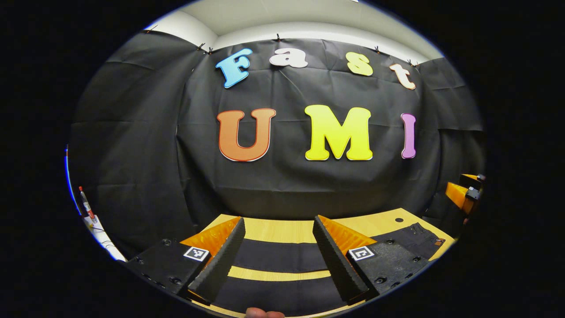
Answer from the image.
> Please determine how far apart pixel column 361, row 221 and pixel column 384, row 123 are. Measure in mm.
Somewhere around 586 mm.
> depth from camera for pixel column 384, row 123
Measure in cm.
Its depth is about 56.7 cm.
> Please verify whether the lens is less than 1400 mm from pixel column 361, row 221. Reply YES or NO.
YES
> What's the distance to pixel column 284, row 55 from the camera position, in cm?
Close to 60.8 cm.
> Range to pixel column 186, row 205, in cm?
It's about 65.0 cm away.
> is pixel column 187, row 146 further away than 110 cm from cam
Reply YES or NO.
NO
